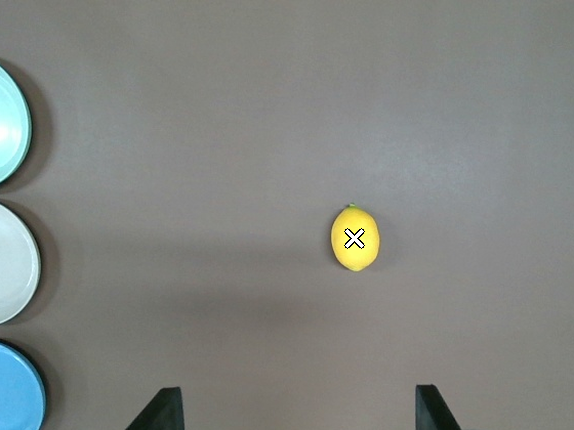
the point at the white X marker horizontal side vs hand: right
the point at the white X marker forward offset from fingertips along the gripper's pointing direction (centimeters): 35.6
